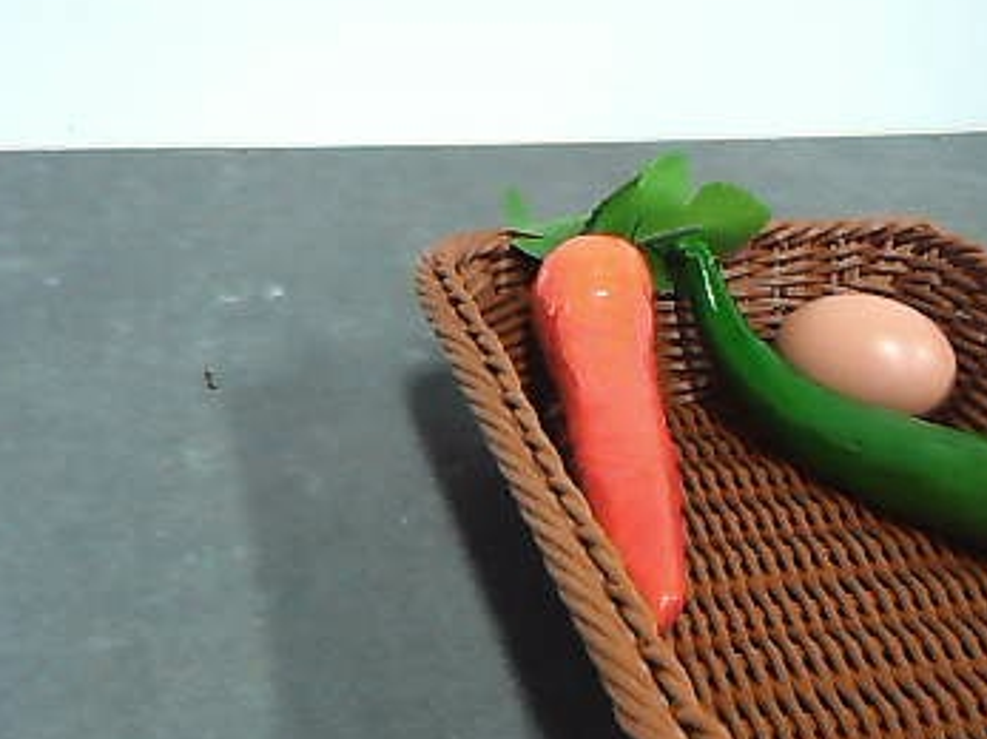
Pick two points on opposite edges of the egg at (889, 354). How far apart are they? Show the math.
True size ≈ 5.7 cm
Edge pixels: (789, 317), (954, 379)
Size in the image = √((954 − 789)² + (379 − 317)²) = 176 px
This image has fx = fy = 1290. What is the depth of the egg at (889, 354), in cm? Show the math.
Depth = focal length × true size ÷ size in the image = 1290 × 5.7 ÷ 176 = 41.8 cm
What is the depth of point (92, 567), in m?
0.374
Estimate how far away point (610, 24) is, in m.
0.730
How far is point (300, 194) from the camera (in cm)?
65.8
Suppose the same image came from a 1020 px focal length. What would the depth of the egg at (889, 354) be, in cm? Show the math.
Depth = focal length × true size ÷ size in the image = 1020 × 5.7 ÷ 176 = 33.0 cm
